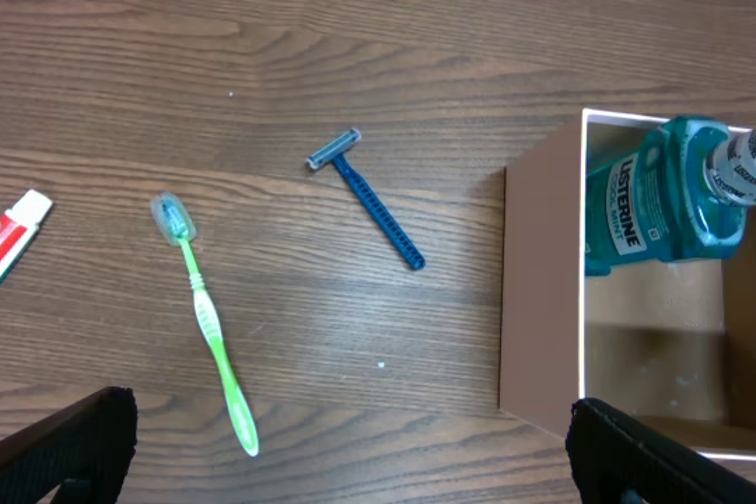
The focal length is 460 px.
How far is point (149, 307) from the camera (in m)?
0.316
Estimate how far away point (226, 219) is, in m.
0.330
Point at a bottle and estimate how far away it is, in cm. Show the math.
Position in the image: (671, 196)
Edge pixels: (690, 116), (690, 258)
Size in the image = 258 − 116 = 142 px
Physical size ≈ 7.1 cm
Distance from the camera = focal length × physical size / size in the image = 460 × 7.1 / 142 = 23.0 cm
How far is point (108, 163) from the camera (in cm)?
32.8
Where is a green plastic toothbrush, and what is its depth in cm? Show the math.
Position in the image: (170, 212)
Edge pixels: (163, 192), (258, 445)
Size in the image = √((258 − 163)² + (445 − 192)²) = 270 px
Physical size ≈ 18.2 cm
Distance from the camera = focal length × physical size / size in the image = 460 × 18.2 / 270 = 31.0 cm
